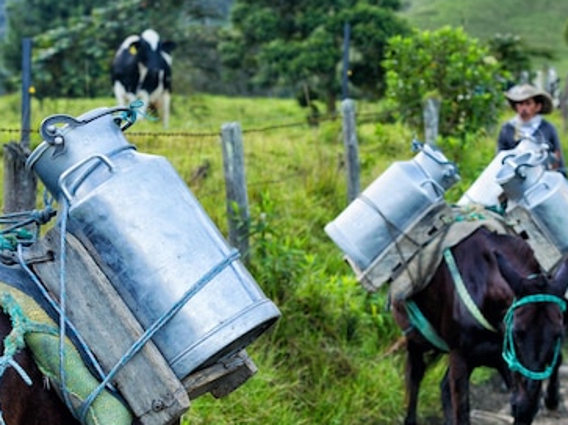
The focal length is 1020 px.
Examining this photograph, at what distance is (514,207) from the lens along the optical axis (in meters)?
6.42

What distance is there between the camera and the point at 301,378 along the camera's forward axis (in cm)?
727

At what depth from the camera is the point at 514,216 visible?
6.38 m

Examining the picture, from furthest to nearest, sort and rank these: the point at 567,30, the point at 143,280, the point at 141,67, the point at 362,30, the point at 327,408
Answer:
the point at 567,30 > the point at 362,30 > the point at 141,67 > the point at 327,408 > the point at 143,280

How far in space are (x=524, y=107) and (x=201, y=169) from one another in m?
2.93

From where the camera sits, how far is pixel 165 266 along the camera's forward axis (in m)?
3.31

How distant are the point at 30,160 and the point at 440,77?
10.1m

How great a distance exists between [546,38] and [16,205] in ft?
196

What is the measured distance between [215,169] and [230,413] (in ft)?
12.7

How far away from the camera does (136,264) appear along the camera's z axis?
10.9ft

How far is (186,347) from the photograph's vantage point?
10.9ft

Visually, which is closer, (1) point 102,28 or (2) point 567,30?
(1) point 102,28

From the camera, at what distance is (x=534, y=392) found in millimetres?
5571

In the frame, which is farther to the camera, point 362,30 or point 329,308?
point 362,30

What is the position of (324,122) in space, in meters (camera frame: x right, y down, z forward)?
(0.63, -1.38, 15.63)

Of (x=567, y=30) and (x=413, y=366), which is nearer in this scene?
(x=413, y=366)

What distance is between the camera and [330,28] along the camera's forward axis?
2241 cm

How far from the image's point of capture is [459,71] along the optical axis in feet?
42.1

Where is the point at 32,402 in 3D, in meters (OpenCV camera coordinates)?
(-0.80, 0.61, 3.28)

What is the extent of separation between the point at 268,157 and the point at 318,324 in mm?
3796

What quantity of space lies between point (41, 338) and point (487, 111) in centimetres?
1048

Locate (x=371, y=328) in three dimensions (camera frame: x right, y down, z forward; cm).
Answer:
(72, 96, 836)

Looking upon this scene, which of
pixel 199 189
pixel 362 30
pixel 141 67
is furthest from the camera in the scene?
pixel 362 30
